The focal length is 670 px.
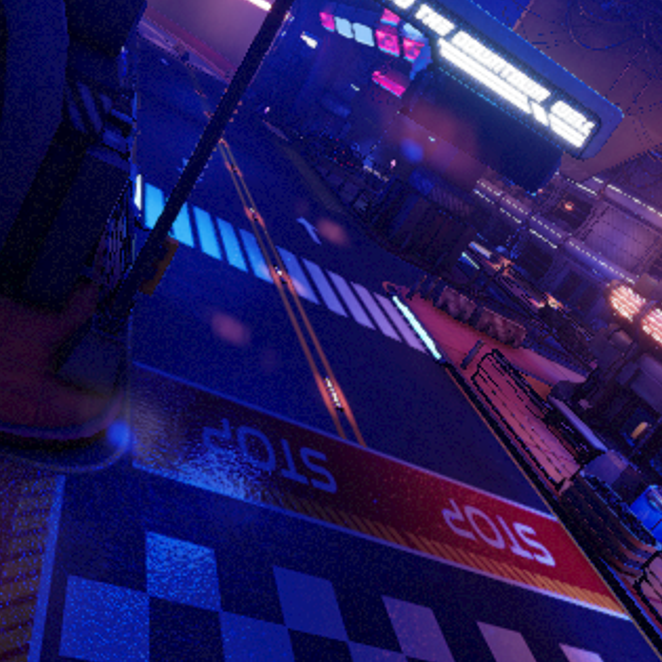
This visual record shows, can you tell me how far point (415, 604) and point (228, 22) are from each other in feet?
241

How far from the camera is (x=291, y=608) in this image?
875cm

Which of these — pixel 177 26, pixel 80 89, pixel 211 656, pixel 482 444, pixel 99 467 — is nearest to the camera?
pixel 211 656

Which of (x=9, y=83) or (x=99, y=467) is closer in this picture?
(x=9, y=83)

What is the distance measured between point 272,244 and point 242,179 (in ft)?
24.7

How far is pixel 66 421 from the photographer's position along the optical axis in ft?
29.0

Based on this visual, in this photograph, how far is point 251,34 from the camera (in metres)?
67.7

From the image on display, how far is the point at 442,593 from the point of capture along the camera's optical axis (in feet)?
36.0

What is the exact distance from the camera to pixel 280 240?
23.5 metres

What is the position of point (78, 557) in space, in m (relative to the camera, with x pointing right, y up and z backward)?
(-2.80, -2.45, -7.45)

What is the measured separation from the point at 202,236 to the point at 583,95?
1199cm

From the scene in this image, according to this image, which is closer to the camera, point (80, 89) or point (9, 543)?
point (9, 543)

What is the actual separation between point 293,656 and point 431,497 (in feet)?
19.5

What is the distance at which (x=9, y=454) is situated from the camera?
8059mm

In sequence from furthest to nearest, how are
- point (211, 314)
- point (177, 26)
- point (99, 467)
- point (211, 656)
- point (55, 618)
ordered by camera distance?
point (177, 26) > point (211, 314) > point (99, 467) > point (211, 656) > point (55, 618)

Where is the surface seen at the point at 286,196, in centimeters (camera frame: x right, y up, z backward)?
(-216, 639, -3091)

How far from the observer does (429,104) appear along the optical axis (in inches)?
360

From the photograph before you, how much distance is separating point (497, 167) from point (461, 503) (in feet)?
23.4

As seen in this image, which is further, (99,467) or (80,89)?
(80,89)

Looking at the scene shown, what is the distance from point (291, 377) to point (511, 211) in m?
46.0

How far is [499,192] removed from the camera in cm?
5858

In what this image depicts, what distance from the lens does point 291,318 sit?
1750 cm

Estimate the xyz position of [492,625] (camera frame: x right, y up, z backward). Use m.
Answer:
(2.45, -4.49, -11.06)
